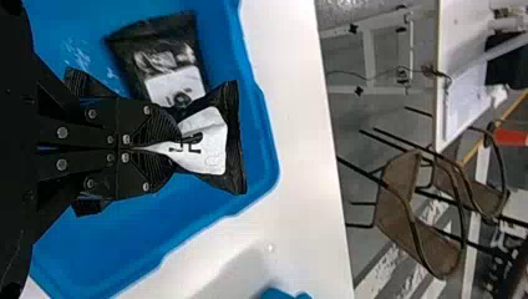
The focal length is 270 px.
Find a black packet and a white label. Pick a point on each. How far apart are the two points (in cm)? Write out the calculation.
Black packet: pixel (155, 46), depth: about 26.0 cm
White label: pixel (174, 87), depth: about 27.8 cm
Difference across the image: about 3.9 cm
Depth difference = 27.8 - 26.0 = 1.8 cm
Total distance = sqrt(difference across the image^2 + depth difference^2) = sqrt(3.9^2 + 1.8^2) = 4.3 cm
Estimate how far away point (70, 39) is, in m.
0.236
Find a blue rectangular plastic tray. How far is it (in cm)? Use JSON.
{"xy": [97, 252], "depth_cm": 25.6}
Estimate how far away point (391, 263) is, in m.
2.744
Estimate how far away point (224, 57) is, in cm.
28.4
